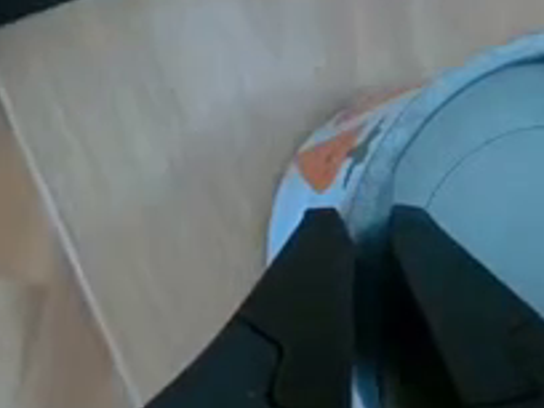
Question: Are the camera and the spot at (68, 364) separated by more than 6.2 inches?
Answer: Yes

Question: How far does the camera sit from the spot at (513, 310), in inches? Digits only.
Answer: 3.1

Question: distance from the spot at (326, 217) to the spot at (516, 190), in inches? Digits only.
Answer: 1.1

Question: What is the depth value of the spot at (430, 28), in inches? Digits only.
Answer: 6.6

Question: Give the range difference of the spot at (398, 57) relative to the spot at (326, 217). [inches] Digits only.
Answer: 2.5

